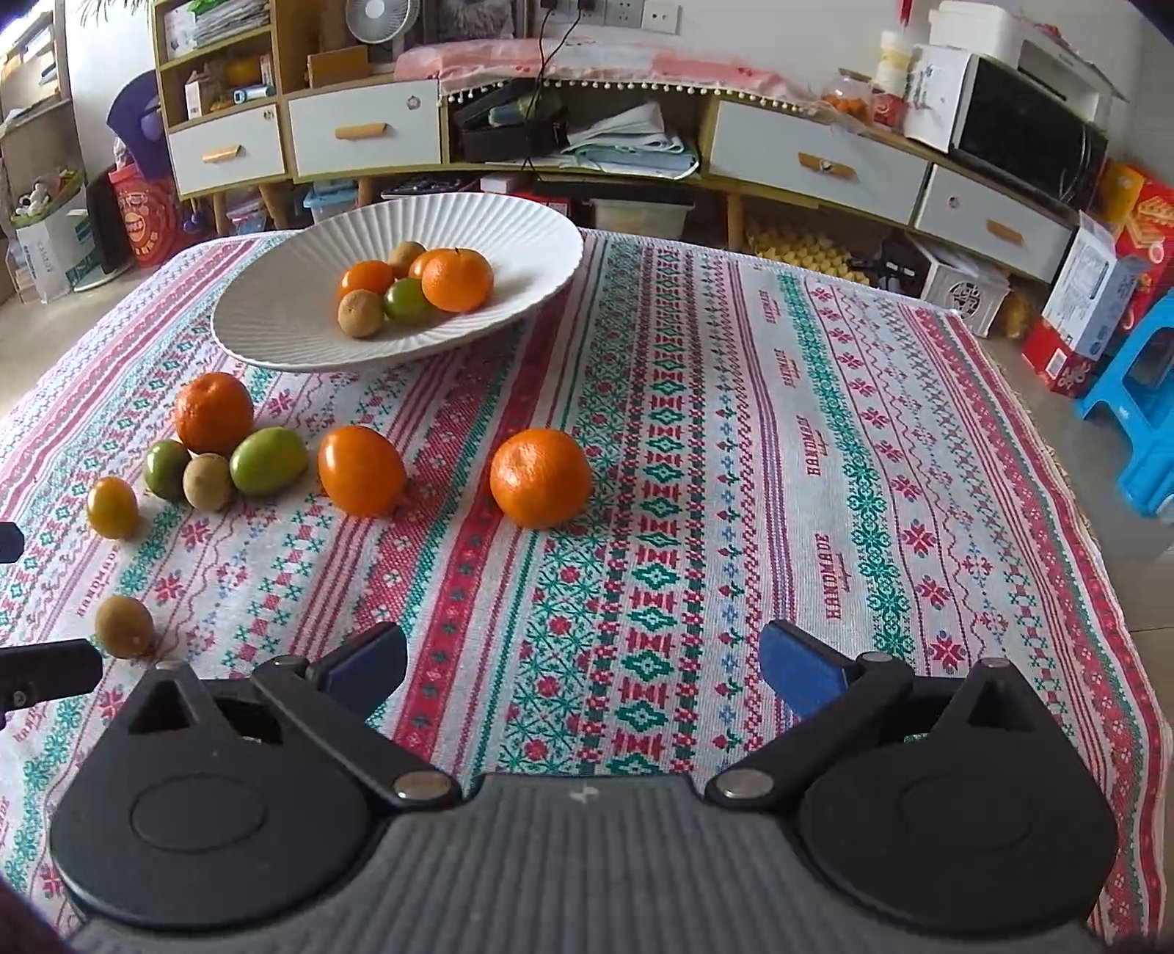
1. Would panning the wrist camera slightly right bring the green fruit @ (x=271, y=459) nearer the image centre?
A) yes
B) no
B)
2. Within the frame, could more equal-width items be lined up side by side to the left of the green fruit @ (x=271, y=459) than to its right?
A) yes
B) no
B)
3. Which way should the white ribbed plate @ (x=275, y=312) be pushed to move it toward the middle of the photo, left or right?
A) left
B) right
B)
